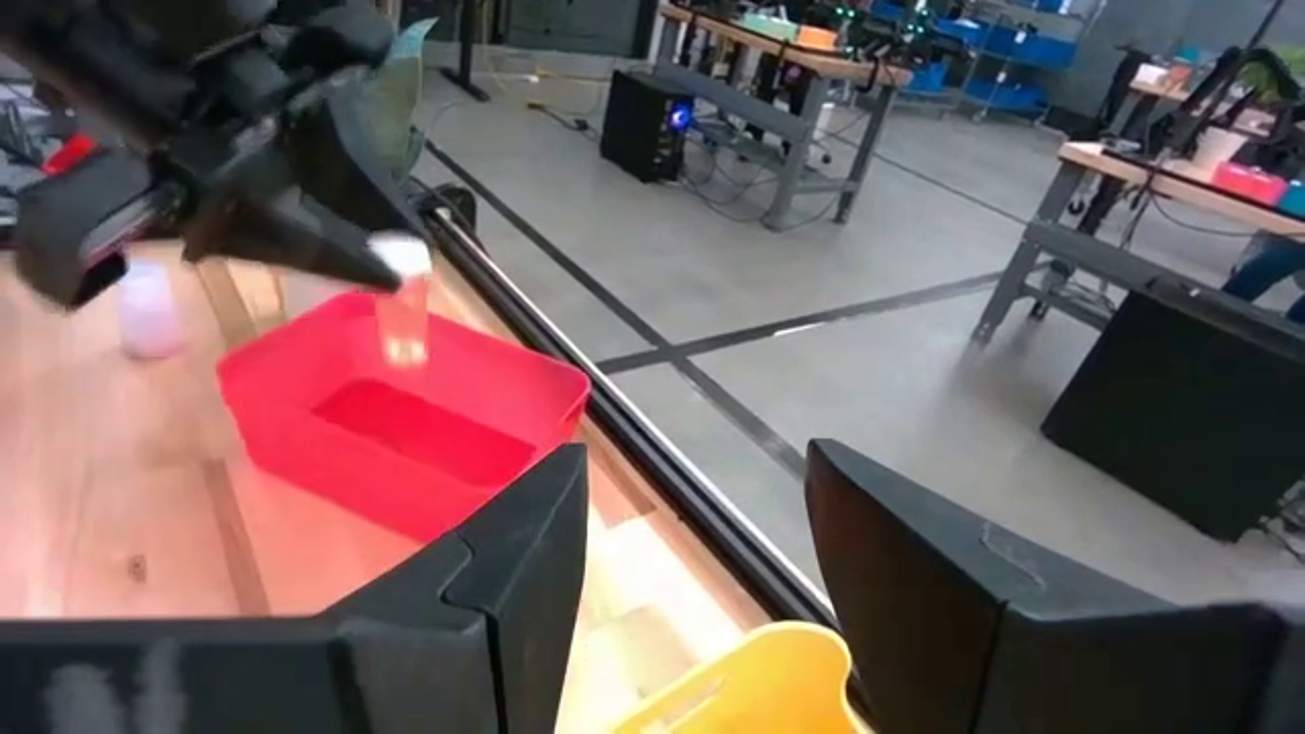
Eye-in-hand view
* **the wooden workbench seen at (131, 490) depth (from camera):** 36.2 cm
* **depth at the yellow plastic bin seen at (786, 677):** 28.7 cm
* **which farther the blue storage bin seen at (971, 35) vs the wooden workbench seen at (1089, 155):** The blue storage bin
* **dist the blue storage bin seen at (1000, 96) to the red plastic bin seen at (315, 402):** 637.6 cm
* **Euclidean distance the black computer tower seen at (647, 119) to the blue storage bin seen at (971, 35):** 330.2 cm
